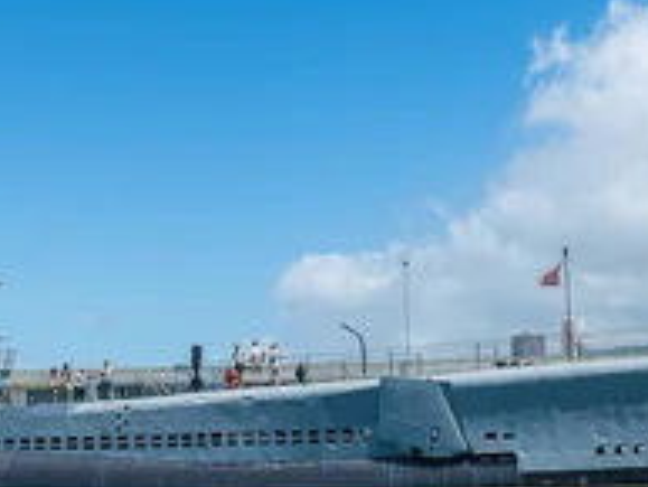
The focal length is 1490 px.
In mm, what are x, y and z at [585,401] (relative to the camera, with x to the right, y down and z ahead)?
(7810, 4812, 46612)

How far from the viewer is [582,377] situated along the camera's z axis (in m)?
46.2

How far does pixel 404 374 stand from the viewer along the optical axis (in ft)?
167

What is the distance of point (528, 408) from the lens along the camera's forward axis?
153ft

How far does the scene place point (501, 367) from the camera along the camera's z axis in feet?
159

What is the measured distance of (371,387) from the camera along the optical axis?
4815 cm

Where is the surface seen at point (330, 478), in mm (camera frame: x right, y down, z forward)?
(194, 7371, 46902)

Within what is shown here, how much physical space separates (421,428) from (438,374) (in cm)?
250

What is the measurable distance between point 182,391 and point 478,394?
12958mm

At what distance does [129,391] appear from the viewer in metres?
59.4

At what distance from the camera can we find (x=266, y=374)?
5496 centimetres

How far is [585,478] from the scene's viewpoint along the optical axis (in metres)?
46.7

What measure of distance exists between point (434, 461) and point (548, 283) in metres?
8.25

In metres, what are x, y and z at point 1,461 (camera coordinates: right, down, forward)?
(-11.32, 7.71, 51.34)

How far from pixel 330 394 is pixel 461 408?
4.18m

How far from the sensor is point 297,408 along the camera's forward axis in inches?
1916
